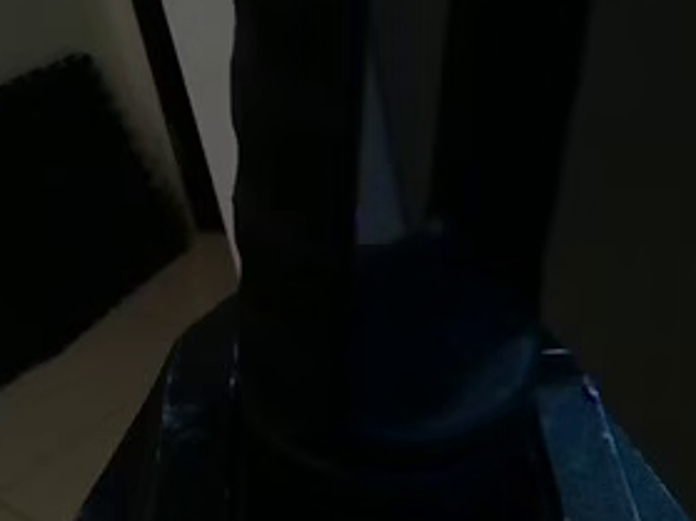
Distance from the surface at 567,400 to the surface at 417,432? 1.5 centimeters
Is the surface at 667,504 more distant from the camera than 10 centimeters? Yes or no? no
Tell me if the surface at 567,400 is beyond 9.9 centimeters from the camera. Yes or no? no
